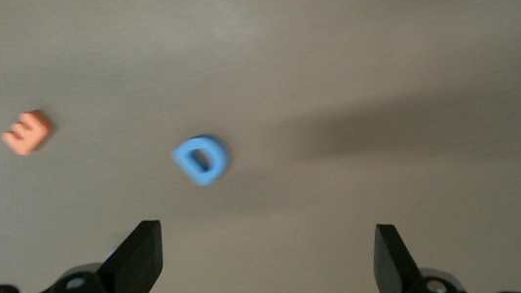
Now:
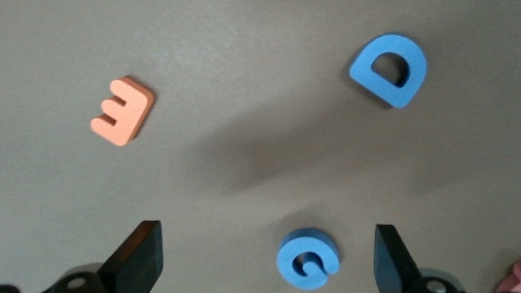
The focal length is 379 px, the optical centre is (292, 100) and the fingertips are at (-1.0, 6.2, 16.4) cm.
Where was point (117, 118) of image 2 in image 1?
[21, 137]
